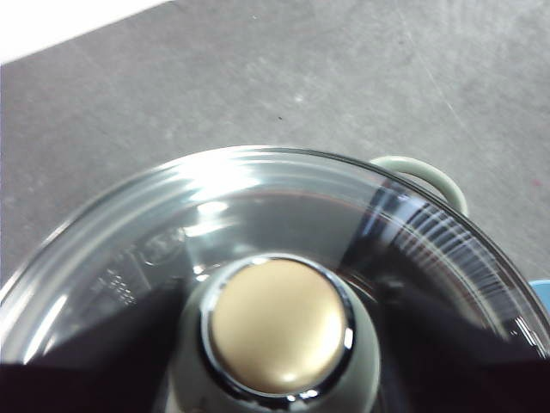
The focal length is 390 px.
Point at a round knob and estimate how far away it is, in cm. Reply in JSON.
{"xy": [278, 322], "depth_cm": 11.1}
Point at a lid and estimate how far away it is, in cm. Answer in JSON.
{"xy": [212, 210], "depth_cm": 21.8}
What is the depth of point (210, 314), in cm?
11.4
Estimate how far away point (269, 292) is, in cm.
11.7
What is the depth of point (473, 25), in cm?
55.4
